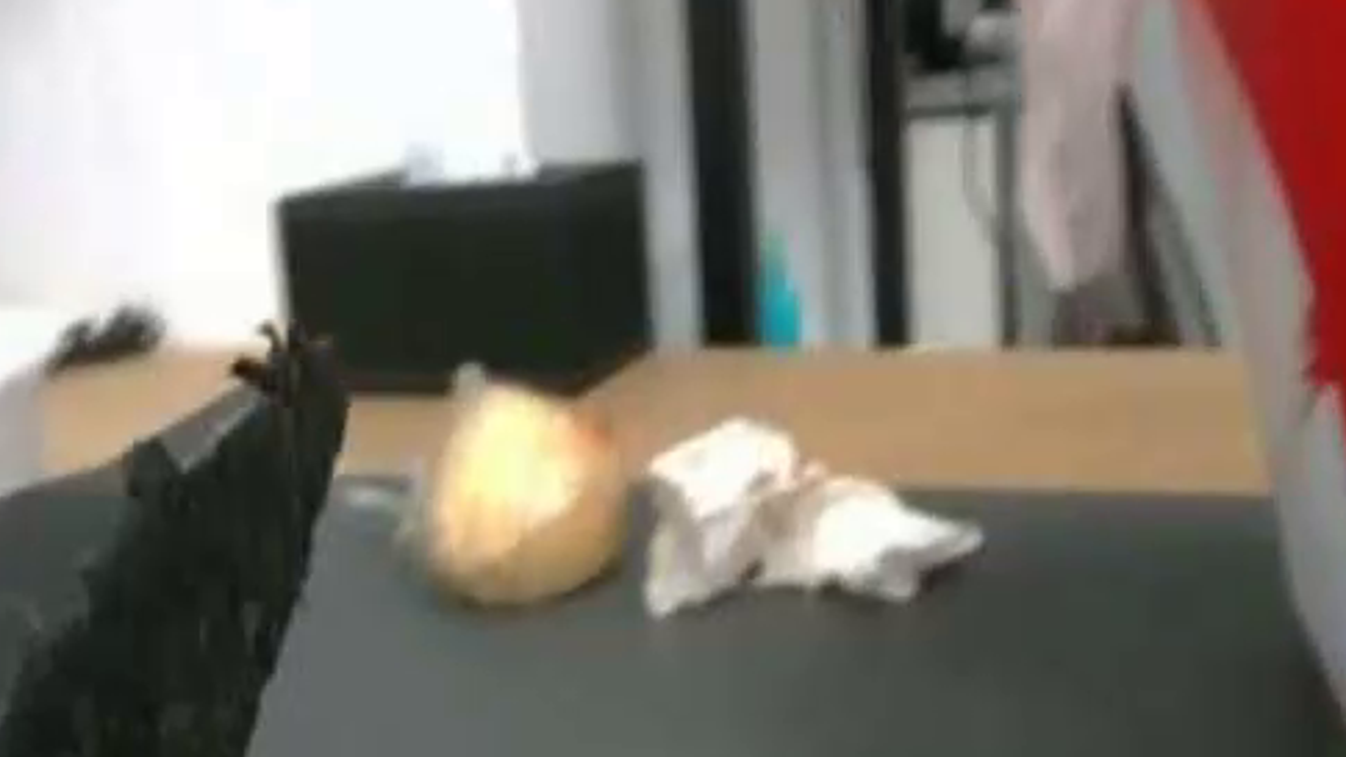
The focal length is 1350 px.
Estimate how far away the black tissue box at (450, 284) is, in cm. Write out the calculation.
Physical size ~ 22.1 cm
Opposite edges: (287, 293), (644, 275)
Size in the image = sqrt((644 - 287)**2 + (293 - 275)**2) = 357 px
Depth = focal length * physical size / size in the image = 1350 * 22.1 / 357 = 83.6 cm
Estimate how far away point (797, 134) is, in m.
1.413
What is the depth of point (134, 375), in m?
0.940
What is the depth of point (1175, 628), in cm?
45.6
